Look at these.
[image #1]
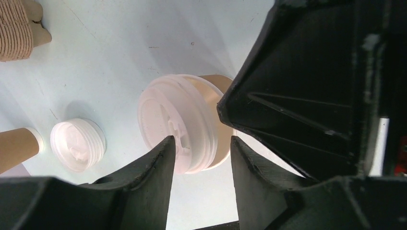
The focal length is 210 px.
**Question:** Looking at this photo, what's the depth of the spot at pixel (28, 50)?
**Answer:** 30.2 cm

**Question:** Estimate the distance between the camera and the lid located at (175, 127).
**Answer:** 15.7 cm

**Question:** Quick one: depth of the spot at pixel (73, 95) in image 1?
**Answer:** 36.8 cm

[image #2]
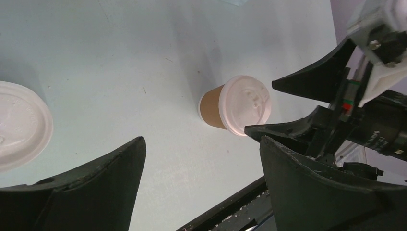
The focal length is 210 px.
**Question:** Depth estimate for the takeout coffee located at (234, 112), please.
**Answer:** 29.0 cm

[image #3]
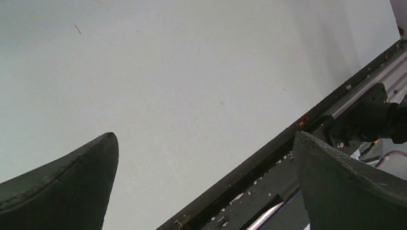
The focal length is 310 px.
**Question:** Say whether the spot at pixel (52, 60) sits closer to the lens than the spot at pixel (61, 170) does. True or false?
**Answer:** False

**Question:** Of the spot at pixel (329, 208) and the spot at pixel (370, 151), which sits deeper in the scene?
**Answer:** The spot at pixel (370, 151)

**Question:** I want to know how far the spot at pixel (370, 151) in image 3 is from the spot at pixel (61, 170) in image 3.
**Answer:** 61.4 cm

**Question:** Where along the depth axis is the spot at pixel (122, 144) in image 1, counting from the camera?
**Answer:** 35.7 cm

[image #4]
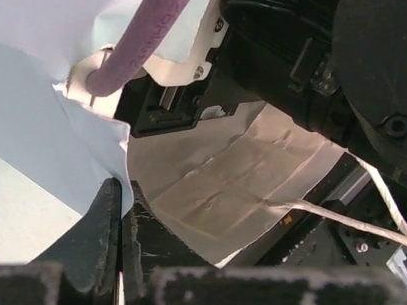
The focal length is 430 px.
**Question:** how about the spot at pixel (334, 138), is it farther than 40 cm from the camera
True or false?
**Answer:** False

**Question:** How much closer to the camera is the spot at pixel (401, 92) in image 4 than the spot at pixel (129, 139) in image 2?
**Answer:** 20.5 cm

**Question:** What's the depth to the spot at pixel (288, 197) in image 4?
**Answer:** 23.7 cm

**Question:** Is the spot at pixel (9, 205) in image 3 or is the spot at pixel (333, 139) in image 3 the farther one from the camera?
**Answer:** The spot at pixel (333, 139) in image 3

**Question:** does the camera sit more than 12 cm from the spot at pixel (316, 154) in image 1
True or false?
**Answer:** False

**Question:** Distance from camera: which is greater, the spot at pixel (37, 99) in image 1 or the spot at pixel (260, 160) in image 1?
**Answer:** The spot at pixel (37, 99) in image 1

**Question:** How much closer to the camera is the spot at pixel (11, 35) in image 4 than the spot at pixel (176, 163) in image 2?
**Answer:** 22.9 cm

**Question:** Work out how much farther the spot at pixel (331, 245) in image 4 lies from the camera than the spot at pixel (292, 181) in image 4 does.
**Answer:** 22.6 cm

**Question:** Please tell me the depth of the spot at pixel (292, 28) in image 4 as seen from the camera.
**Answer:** 16.6 cm

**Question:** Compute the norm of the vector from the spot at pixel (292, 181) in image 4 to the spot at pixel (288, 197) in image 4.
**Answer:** 1.0 cm

